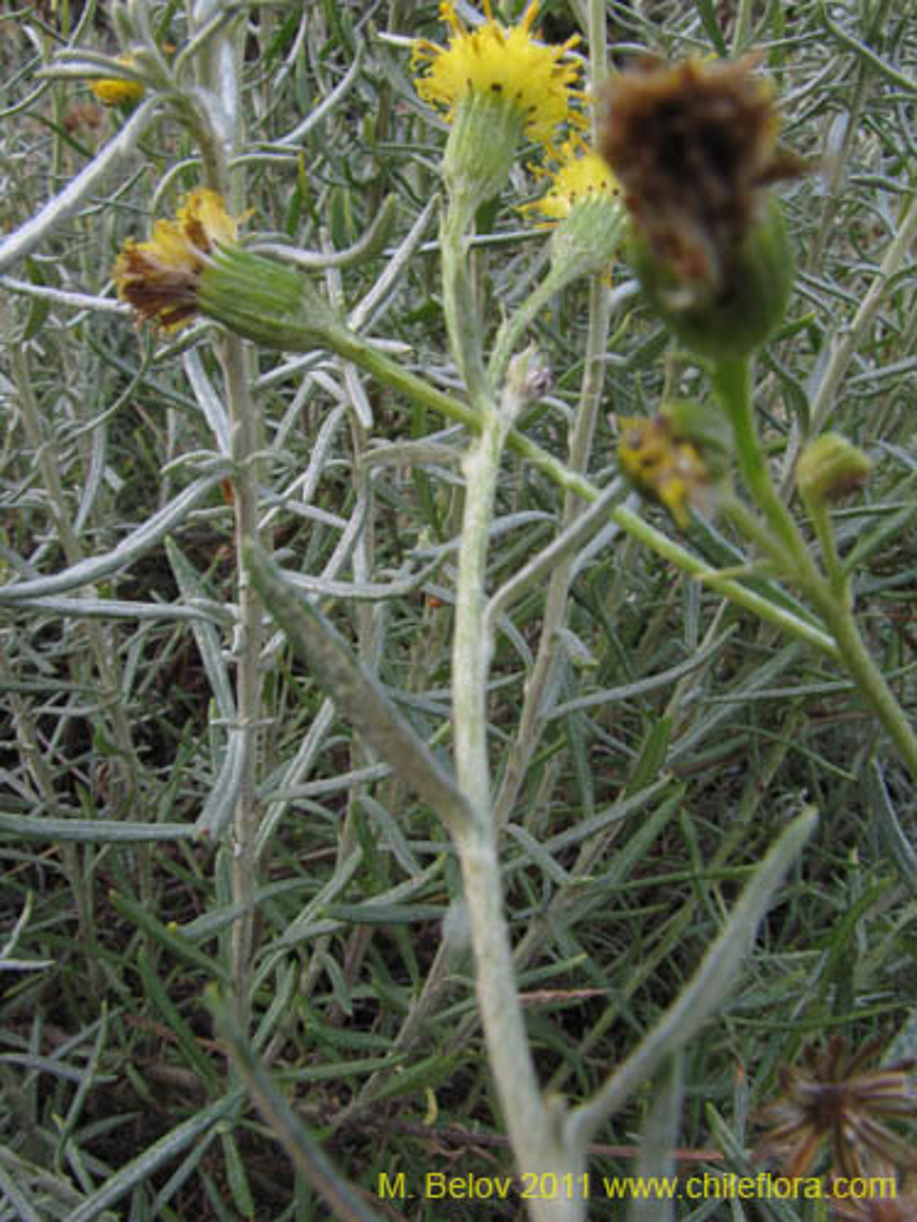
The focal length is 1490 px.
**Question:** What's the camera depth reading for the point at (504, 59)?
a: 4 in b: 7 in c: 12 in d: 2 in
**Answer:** b

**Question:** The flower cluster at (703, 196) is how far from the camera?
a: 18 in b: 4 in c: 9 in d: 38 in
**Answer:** b

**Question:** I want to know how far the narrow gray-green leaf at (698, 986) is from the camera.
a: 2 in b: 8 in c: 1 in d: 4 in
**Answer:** d

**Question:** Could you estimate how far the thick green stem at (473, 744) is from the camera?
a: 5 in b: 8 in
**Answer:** a

